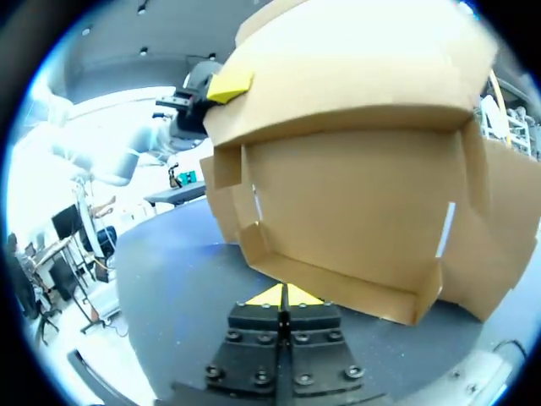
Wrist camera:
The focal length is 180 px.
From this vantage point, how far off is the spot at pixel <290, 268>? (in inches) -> around 7.7 inches
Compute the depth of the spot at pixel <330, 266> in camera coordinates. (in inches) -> around 6.9 inches
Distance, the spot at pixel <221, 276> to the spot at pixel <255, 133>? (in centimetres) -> around 16.1 centimetres
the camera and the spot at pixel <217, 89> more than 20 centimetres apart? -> no
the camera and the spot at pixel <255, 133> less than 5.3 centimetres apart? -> no
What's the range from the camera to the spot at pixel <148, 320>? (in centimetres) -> around 12.1 centimetres
